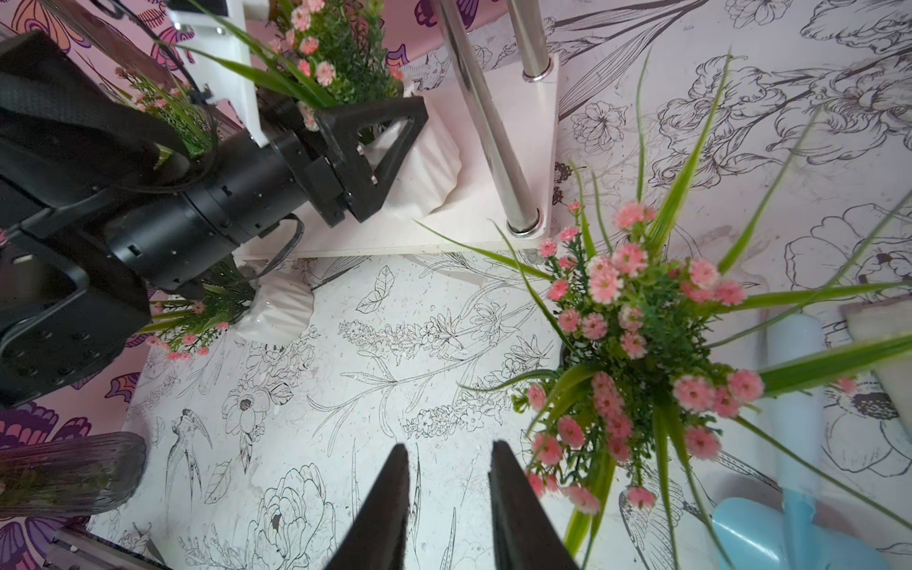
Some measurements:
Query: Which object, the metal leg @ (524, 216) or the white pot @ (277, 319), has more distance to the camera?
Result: white pot
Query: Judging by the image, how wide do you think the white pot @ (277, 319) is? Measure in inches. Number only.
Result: 3.1
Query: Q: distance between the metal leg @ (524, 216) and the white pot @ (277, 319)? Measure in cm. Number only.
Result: 33.0
